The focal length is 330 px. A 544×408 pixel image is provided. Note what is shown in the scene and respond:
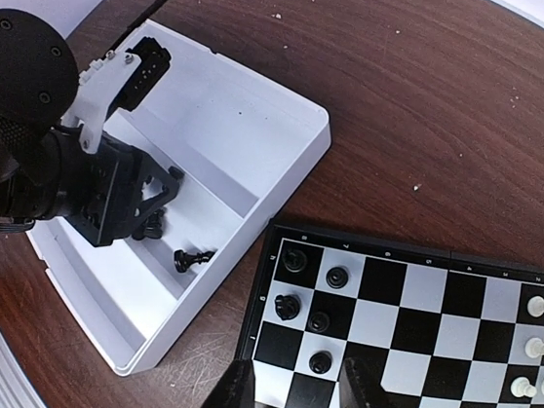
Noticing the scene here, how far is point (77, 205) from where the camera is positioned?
0.20 meters

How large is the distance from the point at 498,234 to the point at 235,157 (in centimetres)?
23.8

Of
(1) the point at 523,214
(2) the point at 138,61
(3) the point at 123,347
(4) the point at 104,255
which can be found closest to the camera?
(2) the point at 138,61

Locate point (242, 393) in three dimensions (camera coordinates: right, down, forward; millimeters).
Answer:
(-8, 49, 76)

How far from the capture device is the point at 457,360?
0.635ft

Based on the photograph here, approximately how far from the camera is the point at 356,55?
305 millimetres

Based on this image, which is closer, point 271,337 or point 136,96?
point 136,96

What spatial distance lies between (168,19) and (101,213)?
1.065 ft

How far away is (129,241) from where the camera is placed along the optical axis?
29.4 centimetres

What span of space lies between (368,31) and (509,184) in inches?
8.39

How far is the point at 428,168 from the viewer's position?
25.6 centimetres

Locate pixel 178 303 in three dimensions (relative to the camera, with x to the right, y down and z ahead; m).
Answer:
(-0.068, 0.072, 0.228)

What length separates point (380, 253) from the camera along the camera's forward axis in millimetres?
231

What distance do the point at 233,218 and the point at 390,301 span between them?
5.61 inches

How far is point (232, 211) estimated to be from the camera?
11.02 inches

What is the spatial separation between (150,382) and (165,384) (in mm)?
16

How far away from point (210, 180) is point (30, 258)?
10.16 inches

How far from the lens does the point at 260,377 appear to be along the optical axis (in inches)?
8.76

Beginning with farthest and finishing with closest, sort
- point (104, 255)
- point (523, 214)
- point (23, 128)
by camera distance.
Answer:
1. point (104, 255)
2. point (523, 214)
3. point (23, 128)

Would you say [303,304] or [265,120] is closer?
[303,304]

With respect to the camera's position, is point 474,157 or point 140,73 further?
point 474,157

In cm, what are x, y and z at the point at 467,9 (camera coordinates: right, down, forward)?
(22.9, -23.3, 29.7)

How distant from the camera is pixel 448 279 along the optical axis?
0.21m
